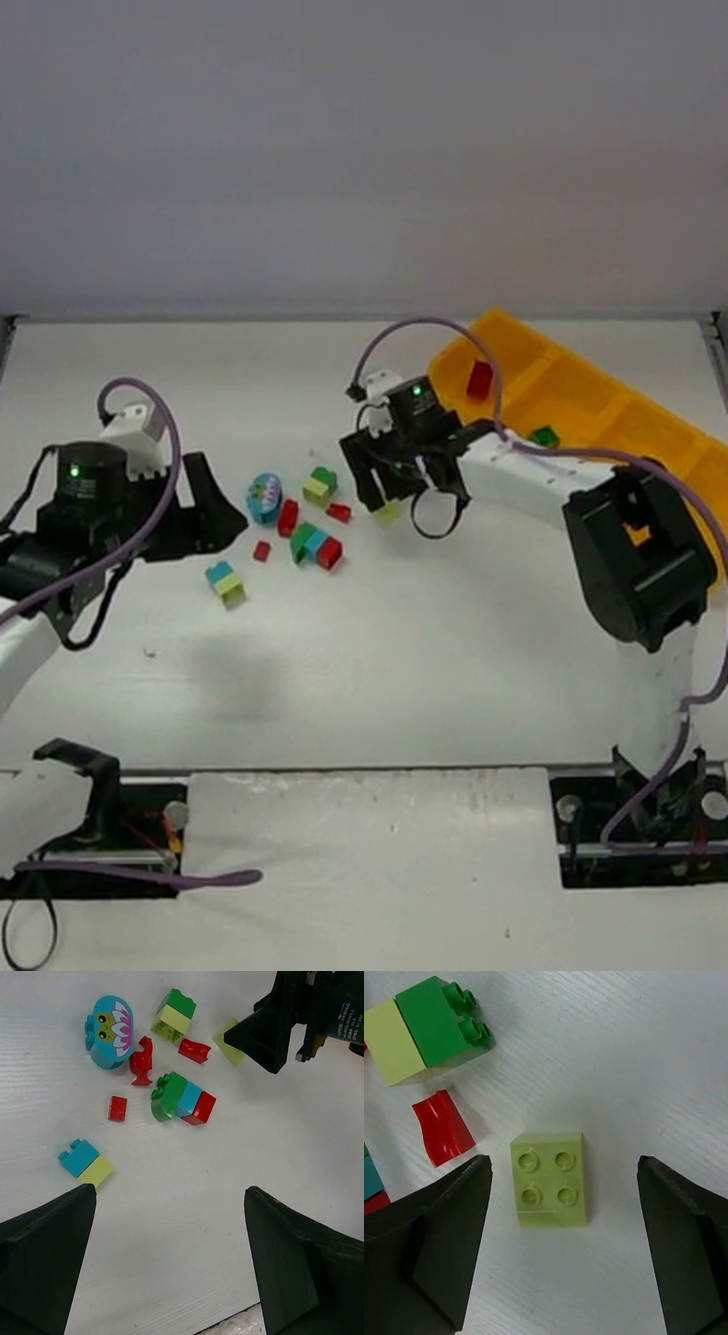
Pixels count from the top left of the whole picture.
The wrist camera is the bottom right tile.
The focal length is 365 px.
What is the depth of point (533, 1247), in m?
0.19
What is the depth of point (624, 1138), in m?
0.17
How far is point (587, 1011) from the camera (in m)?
0.17
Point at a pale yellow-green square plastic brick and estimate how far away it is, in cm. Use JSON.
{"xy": [550, 1178], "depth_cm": 16.1}
